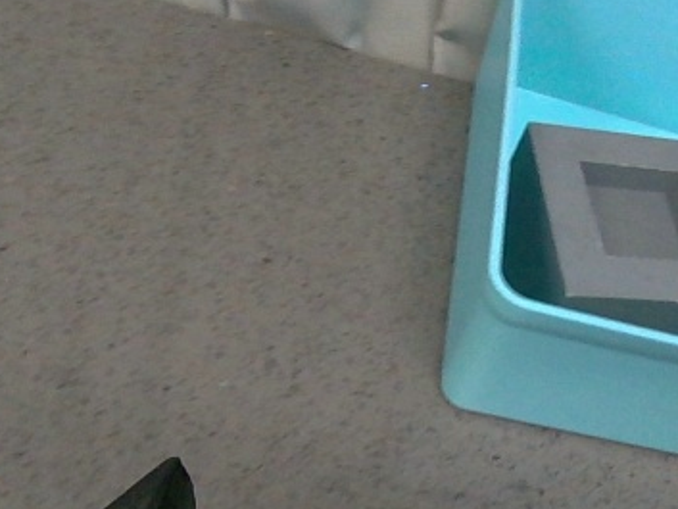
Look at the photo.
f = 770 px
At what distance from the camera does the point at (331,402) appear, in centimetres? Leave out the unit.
32.9
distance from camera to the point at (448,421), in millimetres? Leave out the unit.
331
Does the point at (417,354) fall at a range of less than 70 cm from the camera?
Yes
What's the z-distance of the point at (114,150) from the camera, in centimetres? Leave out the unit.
39.6
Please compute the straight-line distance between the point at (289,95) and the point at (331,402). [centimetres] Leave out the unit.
18.9
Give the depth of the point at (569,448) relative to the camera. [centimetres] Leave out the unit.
33.0
